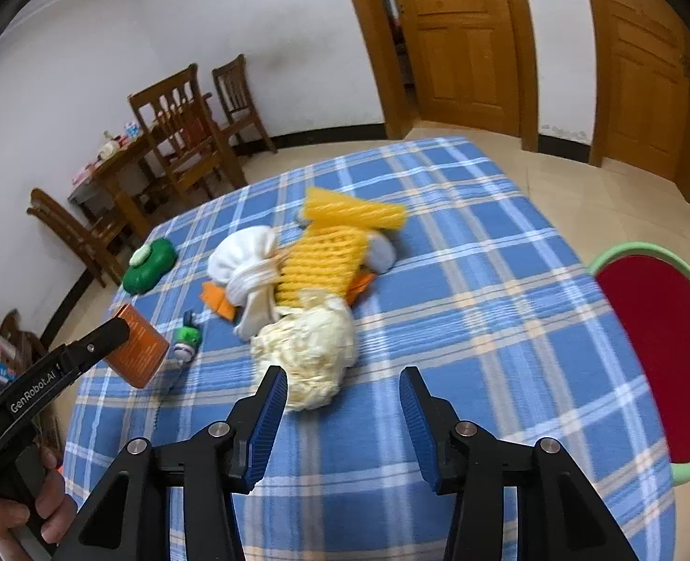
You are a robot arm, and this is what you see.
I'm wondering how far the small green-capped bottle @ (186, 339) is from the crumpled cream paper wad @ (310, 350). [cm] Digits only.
14

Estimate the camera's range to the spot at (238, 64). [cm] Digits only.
165

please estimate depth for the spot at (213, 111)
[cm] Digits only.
214

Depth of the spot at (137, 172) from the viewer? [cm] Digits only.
207

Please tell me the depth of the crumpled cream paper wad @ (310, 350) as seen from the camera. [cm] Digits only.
14

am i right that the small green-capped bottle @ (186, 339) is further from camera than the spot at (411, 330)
Yes

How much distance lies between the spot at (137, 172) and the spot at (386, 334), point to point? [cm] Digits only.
292

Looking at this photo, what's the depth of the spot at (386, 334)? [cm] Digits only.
19

